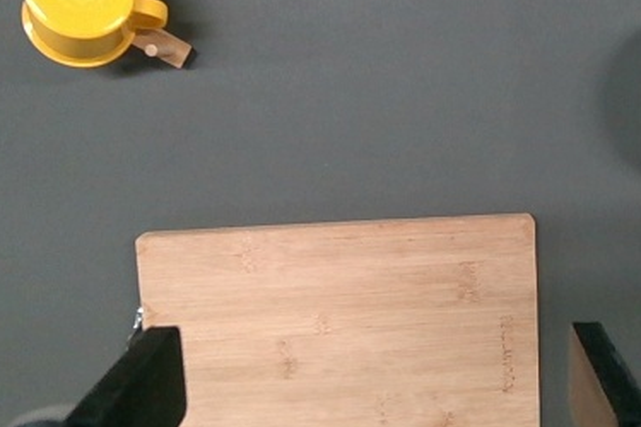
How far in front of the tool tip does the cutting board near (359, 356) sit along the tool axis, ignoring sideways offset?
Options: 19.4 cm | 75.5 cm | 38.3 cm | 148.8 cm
38.3 cm
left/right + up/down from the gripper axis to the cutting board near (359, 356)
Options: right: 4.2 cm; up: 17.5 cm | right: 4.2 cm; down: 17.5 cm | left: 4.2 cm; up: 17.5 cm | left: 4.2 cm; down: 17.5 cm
left: 4.2 cm; down: 17.5 cm
